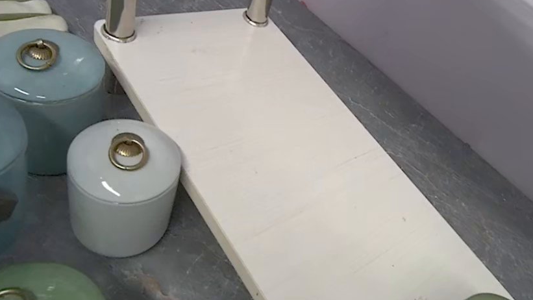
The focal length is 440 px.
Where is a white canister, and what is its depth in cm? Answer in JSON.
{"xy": [124, 161], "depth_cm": 30.7}
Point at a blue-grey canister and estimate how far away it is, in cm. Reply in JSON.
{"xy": [42, 66], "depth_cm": 32.3}
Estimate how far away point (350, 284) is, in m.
0.340
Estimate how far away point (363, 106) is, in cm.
61.5
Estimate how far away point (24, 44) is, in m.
0.328
